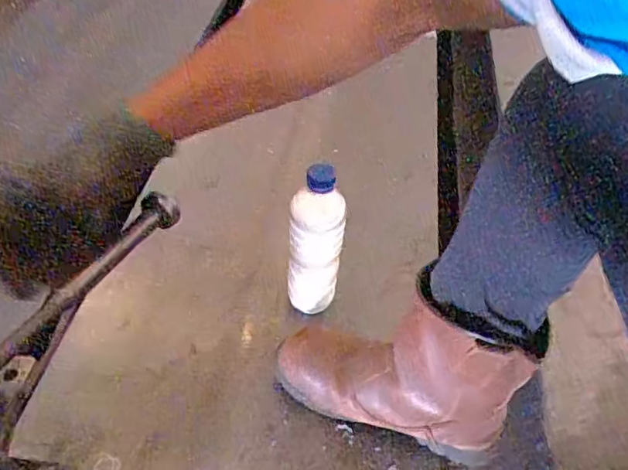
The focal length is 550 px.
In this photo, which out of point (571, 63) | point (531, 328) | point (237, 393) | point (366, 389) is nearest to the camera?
point (571, 63)

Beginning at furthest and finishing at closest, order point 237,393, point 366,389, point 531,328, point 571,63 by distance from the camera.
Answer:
point 237,393, point 366,389, point 531,328, point 571,63

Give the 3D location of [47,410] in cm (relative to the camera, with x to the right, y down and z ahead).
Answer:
(-27.8, 18.3, 57.2)

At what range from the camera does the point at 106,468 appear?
1.872ft

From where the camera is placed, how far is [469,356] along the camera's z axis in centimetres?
46.8

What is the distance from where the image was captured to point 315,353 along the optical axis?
0.62 m

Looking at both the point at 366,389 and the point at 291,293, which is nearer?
the point at 366,389

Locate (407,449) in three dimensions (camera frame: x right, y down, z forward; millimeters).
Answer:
(105, 241, 616)

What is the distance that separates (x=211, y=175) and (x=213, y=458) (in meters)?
0.31

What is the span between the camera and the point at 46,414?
0.57 meters

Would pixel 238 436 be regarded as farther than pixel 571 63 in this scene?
Yes

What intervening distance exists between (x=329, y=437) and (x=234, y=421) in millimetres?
110

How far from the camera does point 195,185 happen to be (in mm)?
608

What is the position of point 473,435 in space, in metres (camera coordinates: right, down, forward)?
(0.167, 0.210, 0.574)

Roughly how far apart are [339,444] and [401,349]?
0.522 feet

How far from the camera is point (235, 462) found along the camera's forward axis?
1.968 ft

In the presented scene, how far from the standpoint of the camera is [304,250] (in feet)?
2.10

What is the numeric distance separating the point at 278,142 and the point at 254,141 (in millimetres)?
26

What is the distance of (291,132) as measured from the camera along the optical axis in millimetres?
558

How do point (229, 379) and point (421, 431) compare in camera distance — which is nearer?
point (421, 431)

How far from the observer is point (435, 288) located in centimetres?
46.9

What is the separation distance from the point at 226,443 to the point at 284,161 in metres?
0.32

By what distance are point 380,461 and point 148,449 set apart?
254 mm
